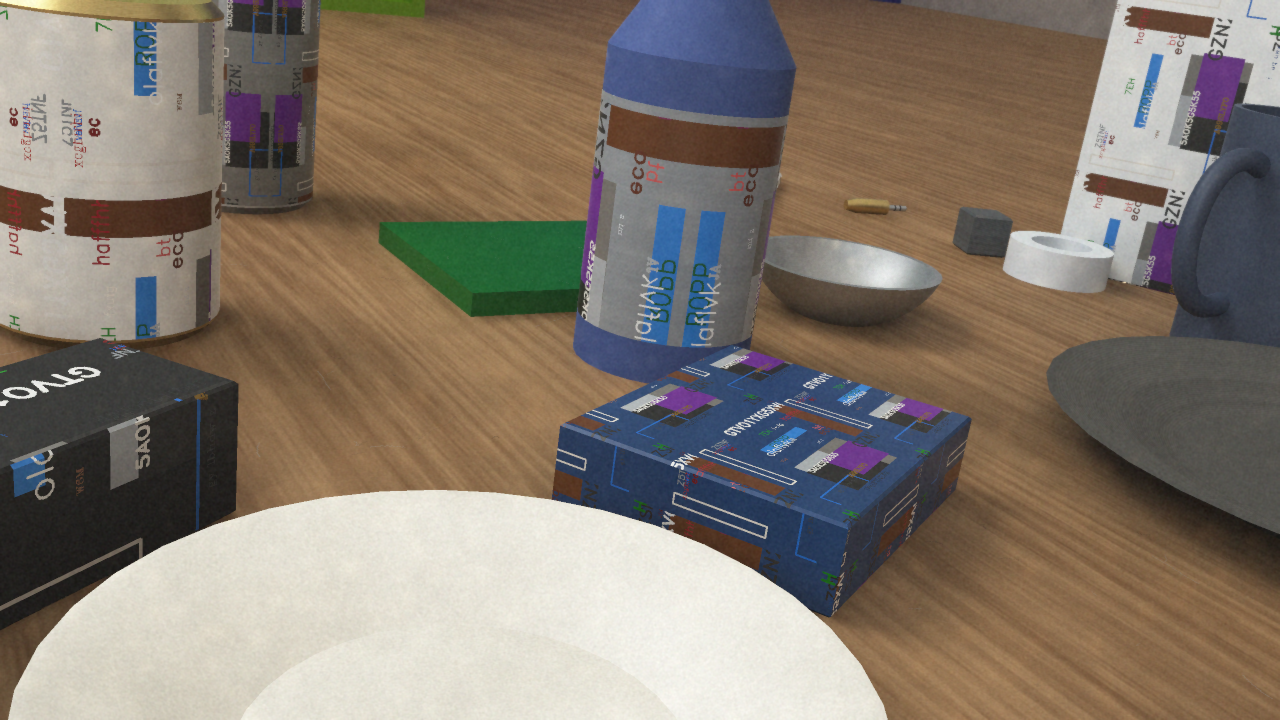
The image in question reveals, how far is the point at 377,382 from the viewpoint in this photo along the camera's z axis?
0.405 m

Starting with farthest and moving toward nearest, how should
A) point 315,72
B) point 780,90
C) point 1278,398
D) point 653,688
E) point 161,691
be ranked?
point 315,72
point 1278,398
point 780,90
point 653,688
point 161,691

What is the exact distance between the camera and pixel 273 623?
251 millimetres

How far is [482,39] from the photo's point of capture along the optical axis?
149.2 cm

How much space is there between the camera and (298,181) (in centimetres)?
59.4

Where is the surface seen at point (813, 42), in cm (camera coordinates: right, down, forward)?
(30.4, -55.6, 217.2)

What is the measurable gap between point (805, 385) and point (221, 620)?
195 mm

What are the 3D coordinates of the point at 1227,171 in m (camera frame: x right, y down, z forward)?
(0.244, -0.078, 0.515)

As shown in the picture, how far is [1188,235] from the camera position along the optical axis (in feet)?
1.706

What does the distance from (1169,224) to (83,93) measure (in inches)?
21.21

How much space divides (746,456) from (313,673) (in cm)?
12.5

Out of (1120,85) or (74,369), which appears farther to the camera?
(1120,85)

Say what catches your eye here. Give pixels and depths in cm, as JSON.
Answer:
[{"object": "bowl", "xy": [847, 270], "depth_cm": 58.0}, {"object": "box", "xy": [768, 467], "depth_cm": 31.7}]

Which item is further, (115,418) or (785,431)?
(785,431)

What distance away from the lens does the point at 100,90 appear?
370 millimetres

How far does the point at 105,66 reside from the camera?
14.49 inches

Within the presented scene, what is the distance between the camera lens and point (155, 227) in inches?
15.44

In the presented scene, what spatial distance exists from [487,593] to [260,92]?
1.199 ft
